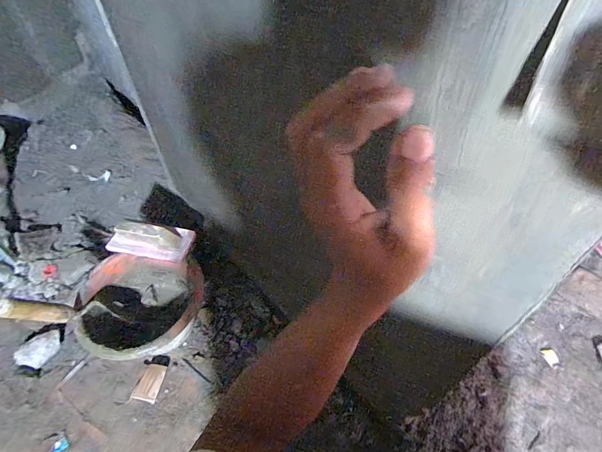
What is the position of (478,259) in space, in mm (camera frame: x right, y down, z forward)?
(152, 29, 301)

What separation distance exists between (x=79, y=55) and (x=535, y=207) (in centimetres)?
139.5

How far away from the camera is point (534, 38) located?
0.186 m

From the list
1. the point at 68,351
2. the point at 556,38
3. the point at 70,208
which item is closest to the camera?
the point at 556,38

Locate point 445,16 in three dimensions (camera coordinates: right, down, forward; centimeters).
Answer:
(8.8, -12.8, 21.6)

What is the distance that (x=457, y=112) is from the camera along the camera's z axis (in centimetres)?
24.2

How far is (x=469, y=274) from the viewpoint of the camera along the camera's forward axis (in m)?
0.318

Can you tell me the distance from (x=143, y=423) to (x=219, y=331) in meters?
0.227

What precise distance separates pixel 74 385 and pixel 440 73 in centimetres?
91.1

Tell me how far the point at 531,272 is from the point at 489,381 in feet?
2.055

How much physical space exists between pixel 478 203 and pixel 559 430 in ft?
2.392

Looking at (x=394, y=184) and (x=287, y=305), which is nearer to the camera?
(x=394, y=184)

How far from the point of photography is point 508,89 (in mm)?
210

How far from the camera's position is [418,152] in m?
0.188

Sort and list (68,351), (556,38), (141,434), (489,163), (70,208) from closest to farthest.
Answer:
(556,38), (489,163), (141,434), (68,351), (70,208)

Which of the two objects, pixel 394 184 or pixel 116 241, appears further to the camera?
pixel 116 241

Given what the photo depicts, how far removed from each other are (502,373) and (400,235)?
75.6 centimetres

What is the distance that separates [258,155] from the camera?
84.9 centimetres

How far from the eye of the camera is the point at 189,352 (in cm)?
81.6

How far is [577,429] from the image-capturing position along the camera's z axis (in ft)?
2.324

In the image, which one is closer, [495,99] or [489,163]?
[495,99]

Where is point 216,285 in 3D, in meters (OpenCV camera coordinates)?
(-0.203, 0.144, 0.873)

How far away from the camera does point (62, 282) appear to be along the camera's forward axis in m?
0.946
